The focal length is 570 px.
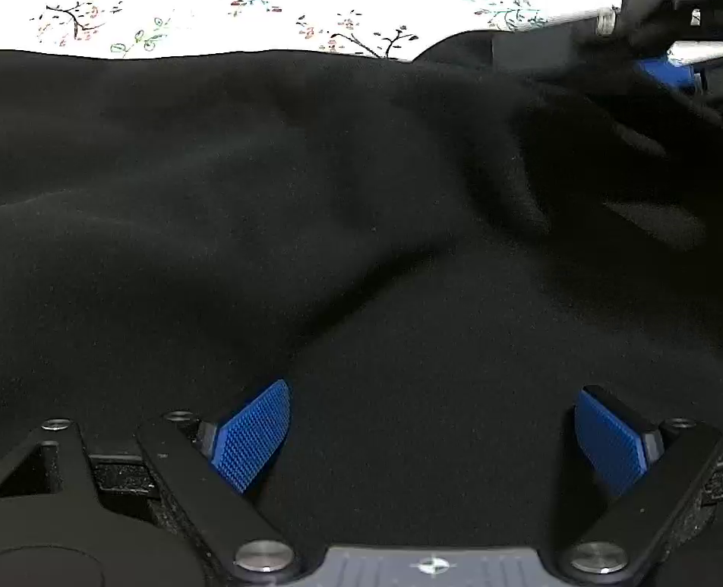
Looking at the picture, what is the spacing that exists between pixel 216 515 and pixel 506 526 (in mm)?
77

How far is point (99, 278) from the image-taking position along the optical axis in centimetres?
13.4

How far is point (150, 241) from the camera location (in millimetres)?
138

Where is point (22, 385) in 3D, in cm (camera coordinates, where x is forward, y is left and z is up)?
(12.6, 8.8, -2.4)

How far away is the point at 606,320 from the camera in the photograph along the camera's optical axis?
149mm

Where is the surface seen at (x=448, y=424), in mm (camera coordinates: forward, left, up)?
(139, -21, -33)

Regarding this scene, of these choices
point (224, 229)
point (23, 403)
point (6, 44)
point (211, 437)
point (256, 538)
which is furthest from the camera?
point (6, 44)

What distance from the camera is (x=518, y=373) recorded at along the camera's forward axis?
0.473 feet

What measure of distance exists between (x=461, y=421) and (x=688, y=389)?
6.6cm

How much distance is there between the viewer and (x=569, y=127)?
6.56 inches

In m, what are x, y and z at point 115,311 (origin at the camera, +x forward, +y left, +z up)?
(0.135, 0.063, -0.005)

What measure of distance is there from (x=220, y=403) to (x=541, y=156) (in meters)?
0.119

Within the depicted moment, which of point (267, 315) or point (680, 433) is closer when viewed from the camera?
point (680, 433)

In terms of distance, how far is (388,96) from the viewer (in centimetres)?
16.8

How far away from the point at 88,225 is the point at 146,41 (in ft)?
0.413

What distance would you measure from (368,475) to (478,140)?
103 mm

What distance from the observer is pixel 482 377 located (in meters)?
0.145

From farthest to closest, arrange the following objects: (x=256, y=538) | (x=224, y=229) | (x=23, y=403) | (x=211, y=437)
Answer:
(x=224, y=229) > (x=23, y=403) > (x=211, y=437) > (x=256, y=538)

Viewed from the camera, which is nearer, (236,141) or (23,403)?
(23,403)

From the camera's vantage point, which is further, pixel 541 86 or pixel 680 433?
pixel 541 86

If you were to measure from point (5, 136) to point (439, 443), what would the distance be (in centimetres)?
17.5

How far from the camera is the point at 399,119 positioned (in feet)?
0.549

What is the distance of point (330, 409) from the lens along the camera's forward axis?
5.49 inches
